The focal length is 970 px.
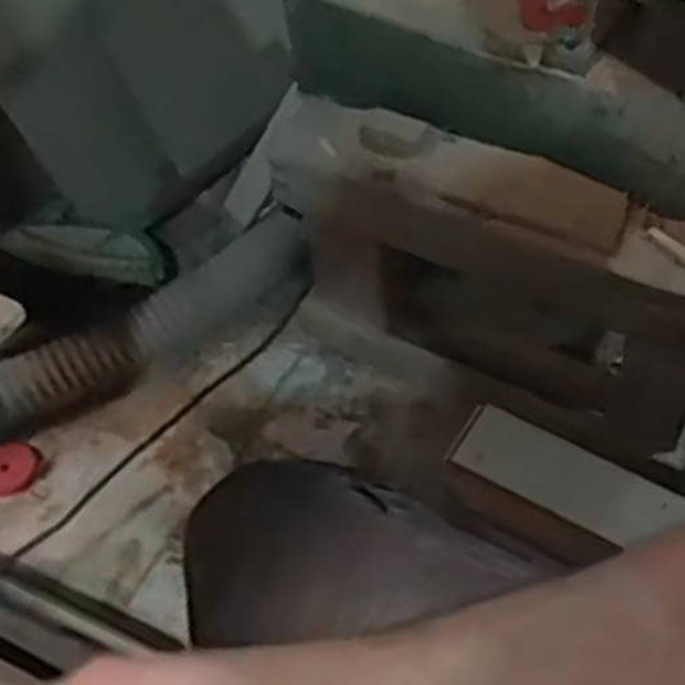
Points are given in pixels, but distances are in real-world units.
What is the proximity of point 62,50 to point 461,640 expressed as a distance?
3.409ft

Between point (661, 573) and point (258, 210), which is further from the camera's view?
point (258, 210)

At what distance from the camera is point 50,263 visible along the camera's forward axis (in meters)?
1.135

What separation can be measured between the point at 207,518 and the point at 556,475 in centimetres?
29.1

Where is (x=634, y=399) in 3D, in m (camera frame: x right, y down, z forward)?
(0.307, 0.060, 0.991)

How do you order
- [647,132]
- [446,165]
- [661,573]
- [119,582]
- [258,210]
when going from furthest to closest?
1. [258,210]
2. [119,582]
3. [446,165]
4. [647,132]
5. [661,573]

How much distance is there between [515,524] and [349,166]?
0.355m

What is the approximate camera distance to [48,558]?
1.059m

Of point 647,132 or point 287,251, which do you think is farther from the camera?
point 287,251

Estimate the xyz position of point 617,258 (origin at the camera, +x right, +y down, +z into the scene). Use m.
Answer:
(0.222, -0.068, 0.756)

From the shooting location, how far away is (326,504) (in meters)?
0.663

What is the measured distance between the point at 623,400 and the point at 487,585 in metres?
0.495

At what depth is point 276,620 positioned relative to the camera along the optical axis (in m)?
0.613

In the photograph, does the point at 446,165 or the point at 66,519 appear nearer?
the point at 446,165

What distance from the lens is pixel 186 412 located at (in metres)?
1.090

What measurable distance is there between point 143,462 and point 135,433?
0.232 feet

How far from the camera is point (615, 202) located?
2.595 feet

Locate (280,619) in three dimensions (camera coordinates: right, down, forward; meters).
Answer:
(-0.036, 0.169, 0.609)

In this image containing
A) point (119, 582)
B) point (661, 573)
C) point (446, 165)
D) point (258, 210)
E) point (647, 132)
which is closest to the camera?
point (661, 573)

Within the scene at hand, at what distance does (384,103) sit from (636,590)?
625 millimetres

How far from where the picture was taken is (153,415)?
1.116 meters

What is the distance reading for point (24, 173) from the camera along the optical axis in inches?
48.09

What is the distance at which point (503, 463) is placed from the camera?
825mm
